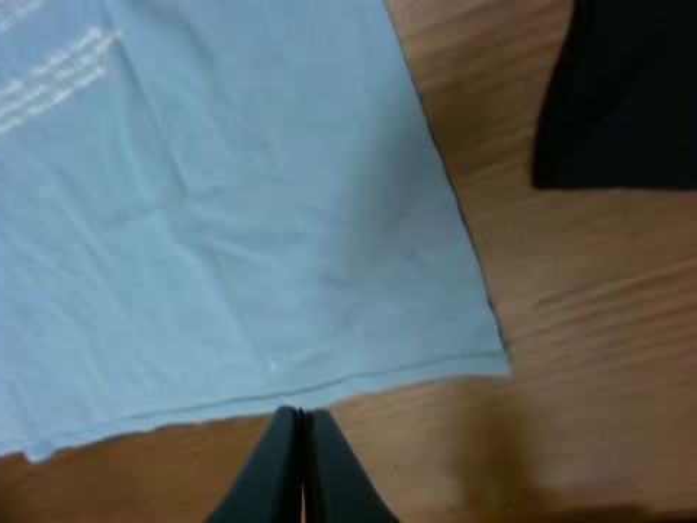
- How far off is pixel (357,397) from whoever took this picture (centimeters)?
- Around 33.1 cm.
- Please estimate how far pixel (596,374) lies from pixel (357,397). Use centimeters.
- Around 15.0 cm.
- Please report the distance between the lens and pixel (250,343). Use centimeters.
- Around 32.1 cm.
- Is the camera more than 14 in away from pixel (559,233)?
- No.
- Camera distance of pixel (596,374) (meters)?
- Around 0.303 m.
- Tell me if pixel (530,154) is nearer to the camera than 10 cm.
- No.
